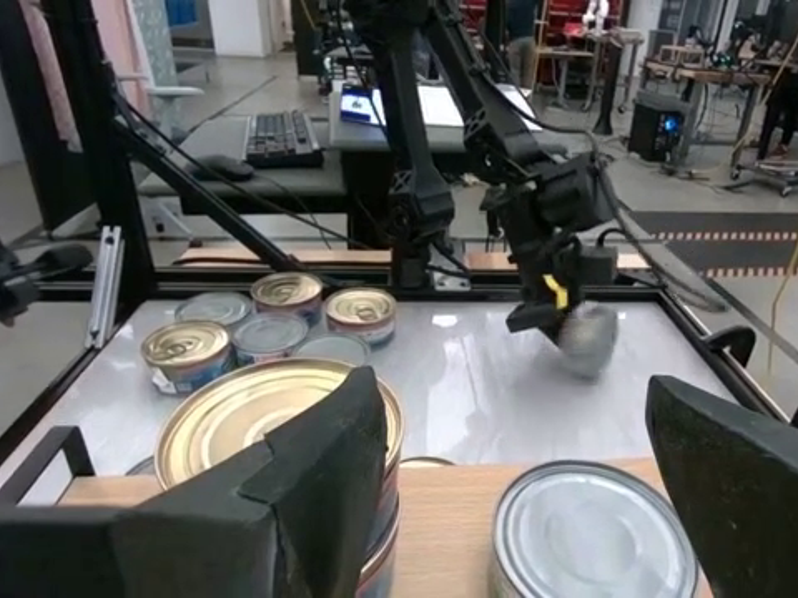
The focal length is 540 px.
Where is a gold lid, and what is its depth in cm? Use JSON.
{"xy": [183, 343], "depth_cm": 57.4}
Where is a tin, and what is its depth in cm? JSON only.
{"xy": [286, 291], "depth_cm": 69.6}
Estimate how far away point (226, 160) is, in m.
1.021
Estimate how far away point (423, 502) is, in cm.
27.8
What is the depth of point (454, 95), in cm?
60.8
